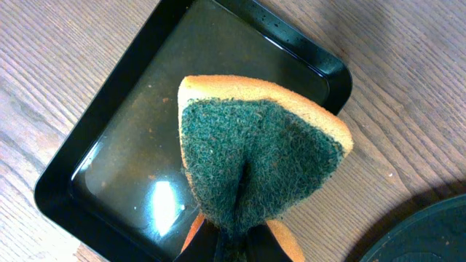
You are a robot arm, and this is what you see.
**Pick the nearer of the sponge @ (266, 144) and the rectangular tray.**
sponge

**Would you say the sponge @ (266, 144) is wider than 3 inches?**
No.

